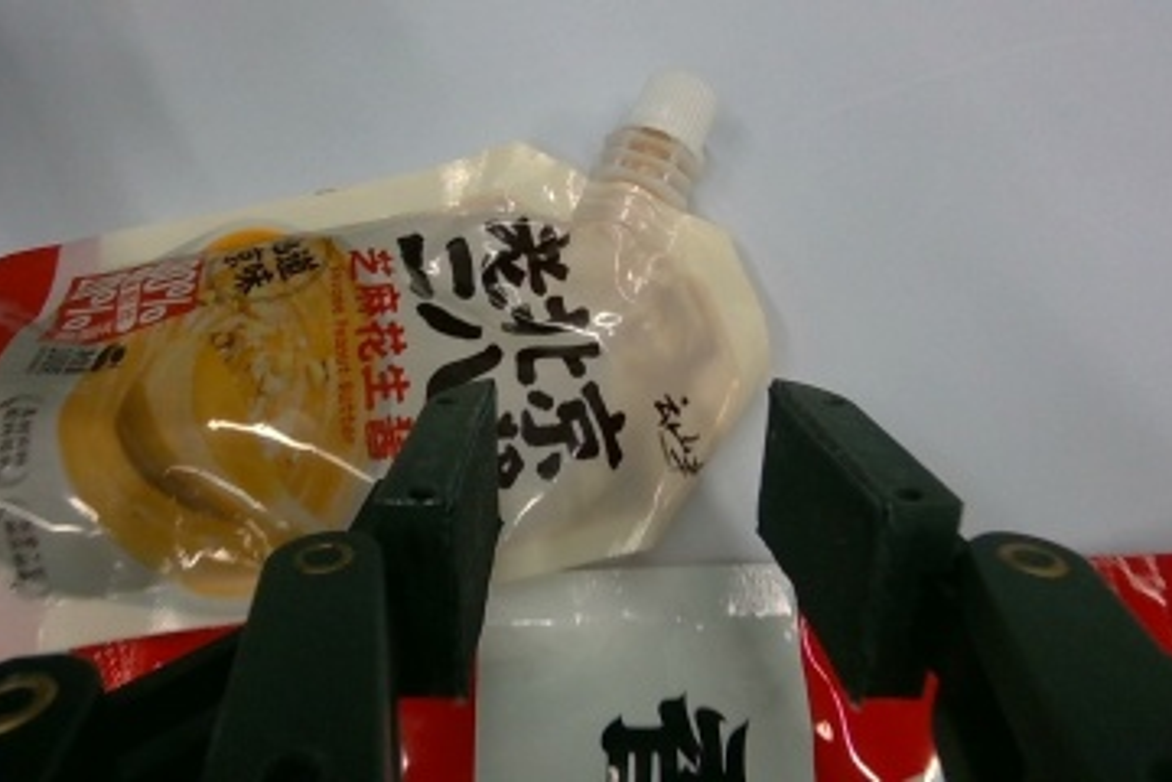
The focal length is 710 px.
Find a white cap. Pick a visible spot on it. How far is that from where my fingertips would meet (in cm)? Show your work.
Where the fingertips would meet: pixel (627, 431), depth ≈ 11.2 cm
White cap: pixel (675, 105), depth ≈ 14.7 cm
Forward = object depth − fingertip depth = 14.7 − 11.2 = 3.5 cm
Right of the fingertips ≈ 1.3 cm
Down from the fingertips ≈ -6.6 cm
Total distance = √(forward² + right² + down²) = √(3.5² + 1.3² + (-6.6)²) = 7.6 cm
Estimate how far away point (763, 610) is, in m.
0.127
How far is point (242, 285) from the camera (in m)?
0.136
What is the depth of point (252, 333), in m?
0.128
